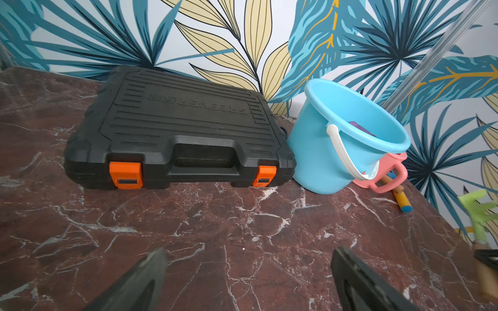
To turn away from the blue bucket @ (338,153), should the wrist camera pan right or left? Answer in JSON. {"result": "left"}
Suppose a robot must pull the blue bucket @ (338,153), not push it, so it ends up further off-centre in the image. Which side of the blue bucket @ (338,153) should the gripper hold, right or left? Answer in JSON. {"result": "right"}
